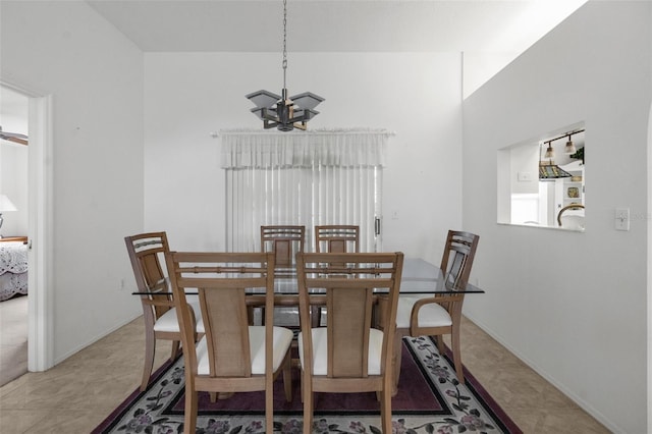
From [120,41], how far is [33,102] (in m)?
1.29

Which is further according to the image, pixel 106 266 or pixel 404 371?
pixel 106 266

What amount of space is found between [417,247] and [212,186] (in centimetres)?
252

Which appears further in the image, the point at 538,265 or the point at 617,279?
the point at 538,265

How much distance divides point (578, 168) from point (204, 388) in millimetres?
5485

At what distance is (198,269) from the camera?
1.24 m

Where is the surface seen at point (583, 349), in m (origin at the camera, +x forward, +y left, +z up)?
(1.84, -1.58, -0.82)

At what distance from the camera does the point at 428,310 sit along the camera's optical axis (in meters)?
2.02

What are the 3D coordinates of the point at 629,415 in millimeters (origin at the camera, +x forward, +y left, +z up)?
(1545, -1562, -1021)

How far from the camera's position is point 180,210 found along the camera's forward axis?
3559 mm

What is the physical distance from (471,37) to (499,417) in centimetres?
340

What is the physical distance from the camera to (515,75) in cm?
250

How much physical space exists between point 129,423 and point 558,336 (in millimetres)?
2716

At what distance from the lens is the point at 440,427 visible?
5.38 feet

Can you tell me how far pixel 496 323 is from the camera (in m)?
2.77

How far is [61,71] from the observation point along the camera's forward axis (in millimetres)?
2426

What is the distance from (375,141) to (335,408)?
2684 millimetres

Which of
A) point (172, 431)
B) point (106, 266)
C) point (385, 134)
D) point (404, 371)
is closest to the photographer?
point (172, 431)

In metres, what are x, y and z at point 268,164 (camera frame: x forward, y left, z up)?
(3.46, 0.67, 0.61)

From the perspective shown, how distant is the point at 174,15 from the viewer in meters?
2.84

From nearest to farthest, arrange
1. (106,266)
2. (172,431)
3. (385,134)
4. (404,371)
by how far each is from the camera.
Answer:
1. (172,431)
2. (404,371)
3. (106,266)
4. (385,134)

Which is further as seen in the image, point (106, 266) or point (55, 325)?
point (106, 266)

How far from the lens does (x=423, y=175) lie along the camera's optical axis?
140 inches
